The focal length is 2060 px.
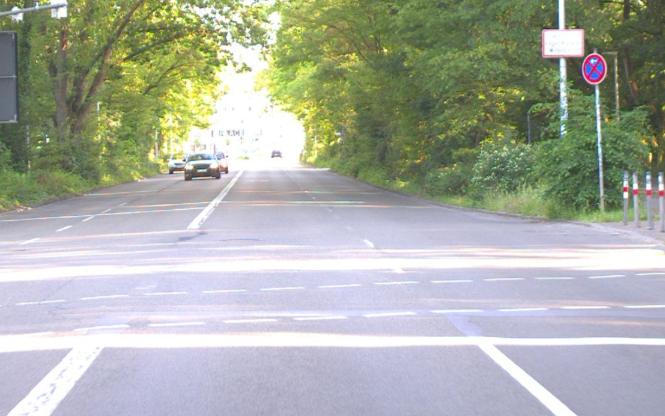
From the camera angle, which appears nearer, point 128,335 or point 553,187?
point 128,335

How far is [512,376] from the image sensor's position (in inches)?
551

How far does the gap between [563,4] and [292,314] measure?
38424 millimetres

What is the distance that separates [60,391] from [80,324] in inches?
225

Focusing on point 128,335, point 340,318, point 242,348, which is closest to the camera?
point 242,348

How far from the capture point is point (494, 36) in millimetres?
56180

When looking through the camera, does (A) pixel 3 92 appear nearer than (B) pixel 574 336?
No

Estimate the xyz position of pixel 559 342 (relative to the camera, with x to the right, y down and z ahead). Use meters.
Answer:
(1.82, 1.07, 16.54)

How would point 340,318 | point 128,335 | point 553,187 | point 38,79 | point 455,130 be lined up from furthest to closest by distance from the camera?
point 38,79 → point 455,130 → point 553,187 → point 340,318 → point 128,335

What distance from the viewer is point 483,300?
68.2 feet

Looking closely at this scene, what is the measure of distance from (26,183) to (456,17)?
16.8 meters

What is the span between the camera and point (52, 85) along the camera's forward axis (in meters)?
78.4

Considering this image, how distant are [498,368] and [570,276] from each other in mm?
9992

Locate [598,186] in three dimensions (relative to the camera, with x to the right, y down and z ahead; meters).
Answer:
(5.32, -0.43, 41.34)

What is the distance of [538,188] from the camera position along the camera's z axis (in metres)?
50.2

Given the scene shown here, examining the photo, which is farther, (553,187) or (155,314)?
(553,187)

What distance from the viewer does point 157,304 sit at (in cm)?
2067

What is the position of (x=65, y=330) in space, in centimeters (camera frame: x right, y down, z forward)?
(-235, 107, 1802)

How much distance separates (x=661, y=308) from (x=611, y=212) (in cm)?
2068

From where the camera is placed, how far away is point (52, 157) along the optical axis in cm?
7565

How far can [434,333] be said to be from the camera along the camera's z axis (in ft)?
56.4

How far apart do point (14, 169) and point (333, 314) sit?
43.9 meters

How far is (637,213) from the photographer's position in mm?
39494
